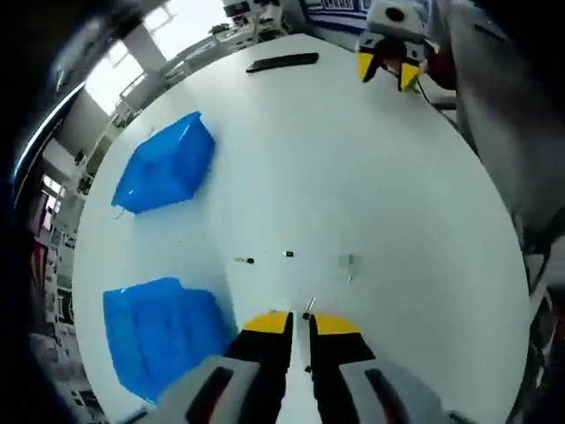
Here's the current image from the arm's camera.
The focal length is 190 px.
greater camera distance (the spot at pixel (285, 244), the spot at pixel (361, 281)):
the spot at pixel (285, 244)
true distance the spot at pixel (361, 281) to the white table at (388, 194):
8 cm
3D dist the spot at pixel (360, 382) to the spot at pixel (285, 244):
12 cm
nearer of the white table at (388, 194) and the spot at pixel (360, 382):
the spot at pixel (360, 382)
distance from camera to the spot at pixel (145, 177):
24 cm
